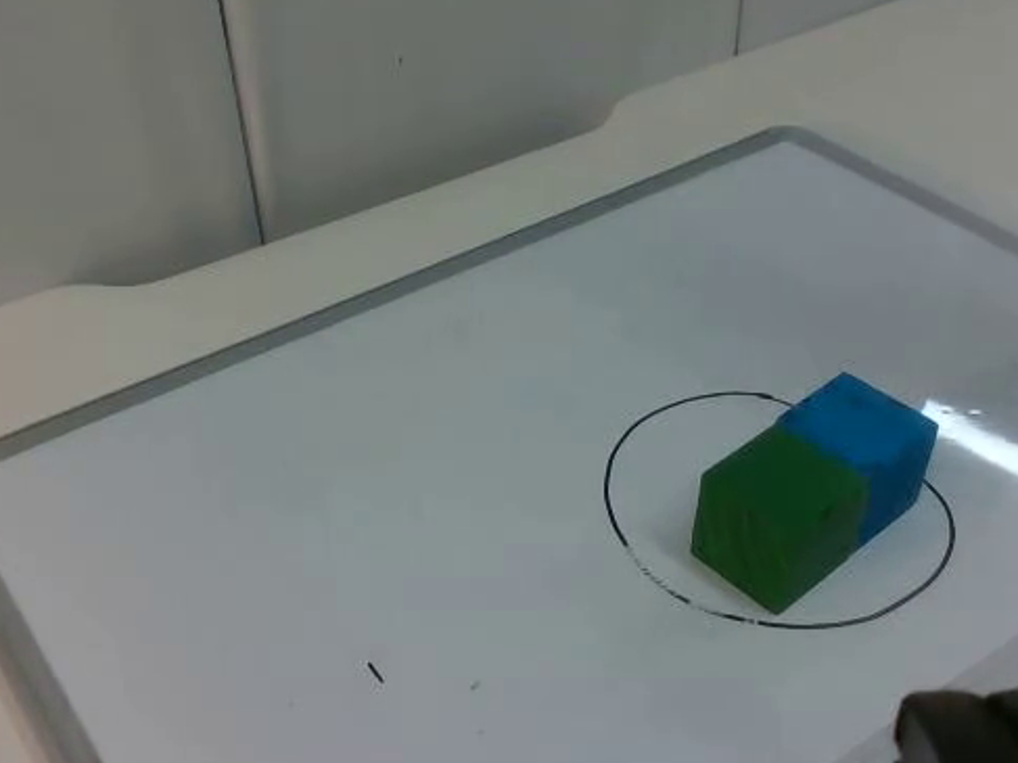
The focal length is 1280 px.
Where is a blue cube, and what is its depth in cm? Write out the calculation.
Pixel: (868, 442)
Edge pixels: (828, 384), (910, 502)
Size in the image = √((910 - 828)² + (502 - 384)²) = 144 px
Actual size ≈ 6.1 cm
Distance from the camera = focal length × actual size / size in the image = 1280 × 6.1 / 144 = 54.2 cm
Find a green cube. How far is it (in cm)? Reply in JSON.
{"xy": [768, 513], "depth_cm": 50.2}
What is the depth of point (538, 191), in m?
0.808
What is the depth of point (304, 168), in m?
0.795
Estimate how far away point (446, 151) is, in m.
0.851
